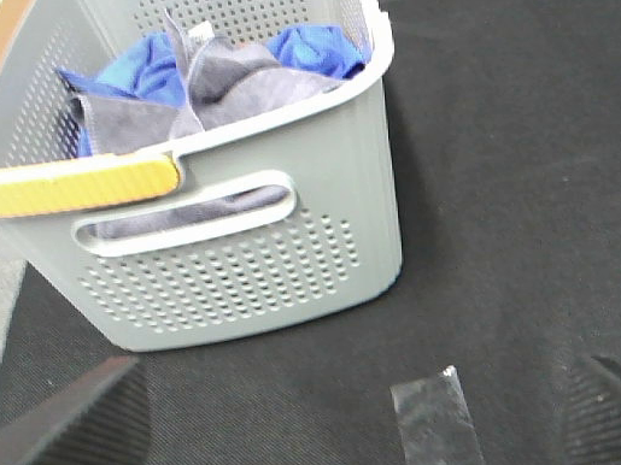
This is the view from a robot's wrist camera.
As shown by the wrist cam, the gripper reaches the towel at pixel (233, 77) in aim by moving up.
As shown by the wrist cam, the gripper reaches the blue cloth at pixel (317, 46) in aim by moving up.
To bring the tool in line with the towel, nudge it left.
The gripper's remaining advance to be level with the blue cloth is 433 millimetres.
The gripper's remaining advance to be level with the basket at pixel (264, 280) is 247 millimetres.
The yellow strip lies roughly 224 millimetres from the fingertips.
